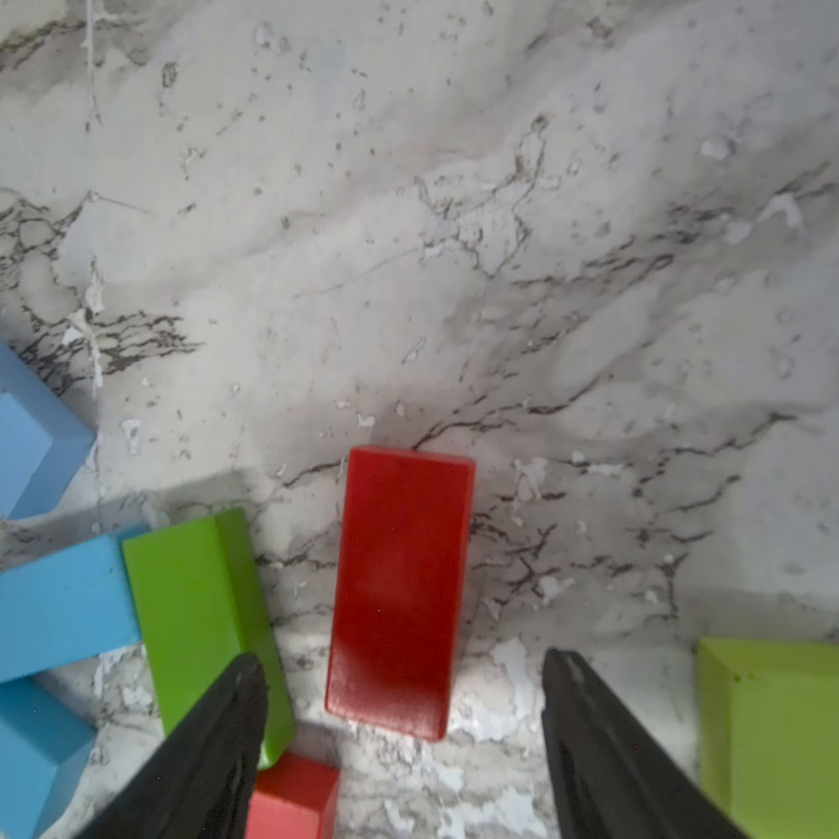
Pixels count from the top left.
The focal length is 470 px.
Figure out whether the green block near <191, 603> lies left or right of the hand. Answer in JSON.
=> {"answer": "left"}
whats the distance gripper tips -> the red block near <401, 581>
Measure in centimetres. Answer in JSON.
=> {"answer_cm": 2.1}
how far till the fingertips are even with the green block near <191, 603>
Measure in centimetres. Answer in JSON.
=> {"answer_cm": 2.5}
